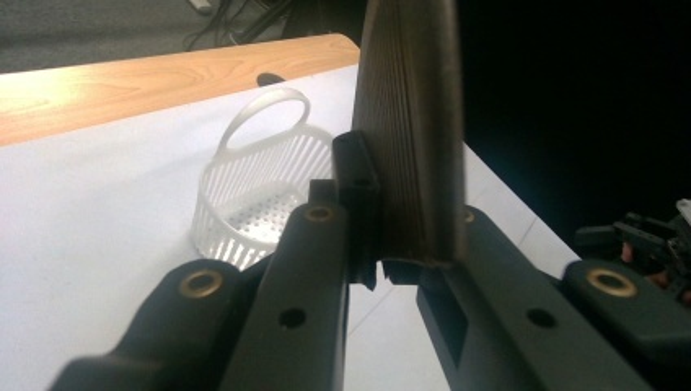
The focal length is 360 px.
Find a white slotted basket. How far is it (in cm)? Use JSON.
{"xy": [258, 175], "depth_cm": 33.5}
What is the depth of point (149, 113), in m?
0.362
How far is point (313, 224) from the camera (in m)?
0.079
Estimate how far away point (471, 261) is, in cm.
6.7
